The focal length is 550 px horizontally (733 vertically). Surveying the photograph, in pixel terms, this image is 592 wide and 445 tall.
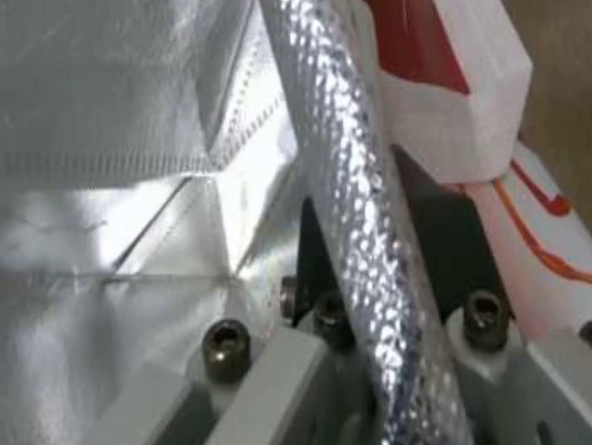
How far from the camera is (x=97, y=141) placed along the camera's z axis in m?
0.242

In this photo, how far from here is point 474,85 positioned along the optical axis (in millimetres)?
174

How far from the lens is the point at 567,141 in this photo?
773 millimetres

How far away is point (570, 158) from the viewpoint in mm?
758
